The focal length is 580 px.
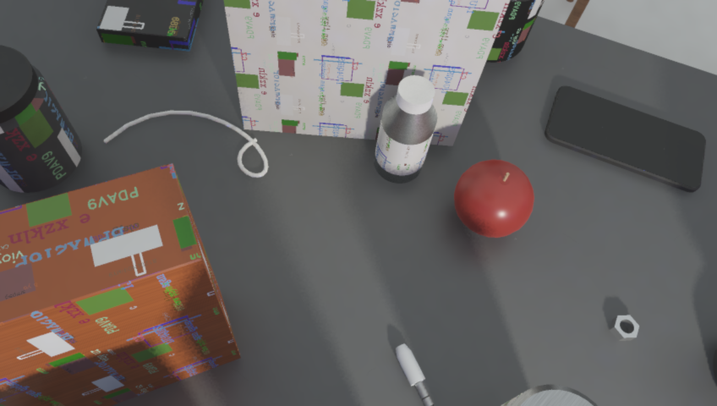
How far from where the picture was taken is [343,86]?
50.8cm

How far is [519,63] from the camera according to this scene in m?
0.643

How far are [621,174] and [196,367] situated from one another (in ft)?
1.440

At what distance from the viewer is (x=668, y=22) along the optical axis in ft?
6.147

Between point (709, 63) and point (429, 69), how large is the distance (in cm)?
169.9

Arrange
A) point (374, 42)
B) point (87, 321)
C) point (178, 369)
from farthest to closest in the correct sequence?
point (374, 42) → point (178, 369) → point (87, 321)

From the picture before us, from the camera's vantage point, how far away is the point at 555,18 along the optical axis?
1.842 m

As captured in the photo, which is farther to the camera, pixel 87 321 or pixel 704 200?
pixel 704 200

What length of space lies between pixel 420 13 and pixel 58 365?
13.20 inches

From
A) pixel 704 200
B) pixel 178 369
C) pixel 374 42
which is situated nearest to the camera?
pixel 178 369

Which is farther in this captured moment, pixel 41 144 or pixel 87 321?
pixel 41 144

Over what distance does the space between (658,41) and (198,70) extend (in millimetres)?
1694

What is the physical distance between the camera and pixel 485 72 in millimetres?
632

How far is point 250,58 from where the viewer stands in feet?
1.583

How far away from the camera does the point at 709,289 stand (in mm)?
528

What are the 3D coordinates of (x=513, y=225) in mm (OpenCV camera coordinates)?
(132, 19, 495)

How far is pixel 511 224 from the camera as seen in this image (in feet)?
1.620

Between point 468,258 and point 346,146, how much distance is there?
0.527 ft

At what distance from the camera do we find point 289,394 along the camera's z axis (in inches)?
17.92

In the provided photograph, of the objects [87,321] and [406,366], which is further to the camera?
[406,366]

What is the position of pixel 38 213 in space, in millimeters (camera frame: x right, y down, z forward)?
(-162, 5, 294)

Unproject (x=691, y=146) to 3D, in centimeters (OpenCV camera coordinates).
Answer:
(34.1, -5.8, 59.5)

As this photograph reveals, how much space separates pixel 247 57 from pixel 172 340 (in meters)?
0.237
